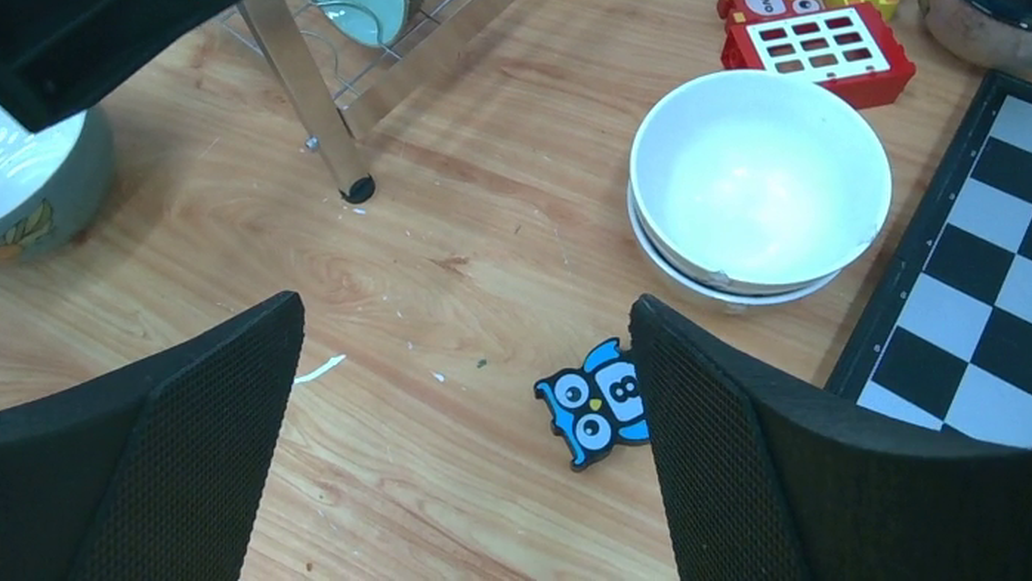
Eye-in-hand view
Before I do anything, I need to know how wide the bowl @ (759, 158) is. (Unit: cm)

11.5

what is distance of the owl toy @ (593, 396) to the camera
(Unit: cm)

32.8

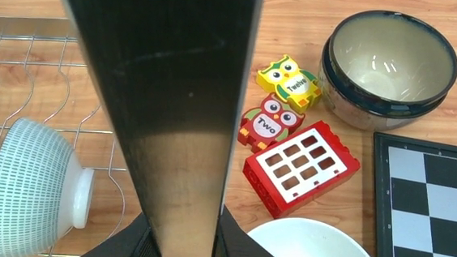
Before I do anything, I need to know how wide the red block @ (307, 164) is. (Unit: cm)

6.4

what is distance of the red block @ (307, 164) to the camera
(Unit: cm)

34.3

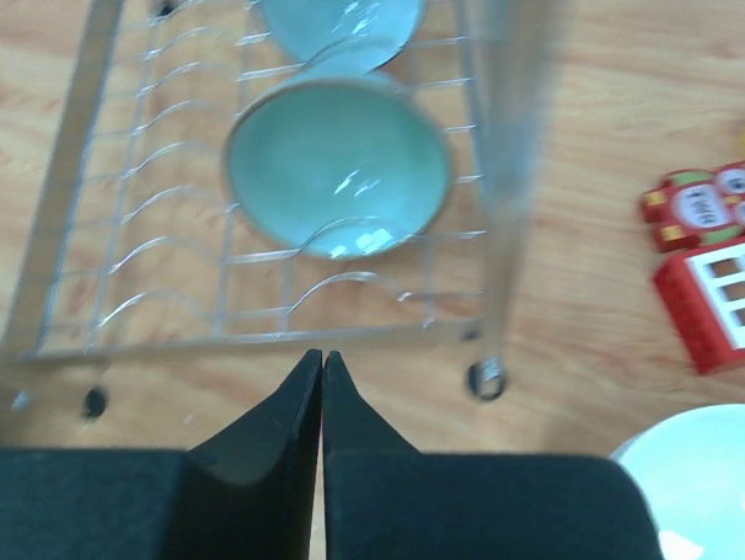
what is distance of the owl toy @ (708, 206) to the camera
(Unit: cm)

31.4

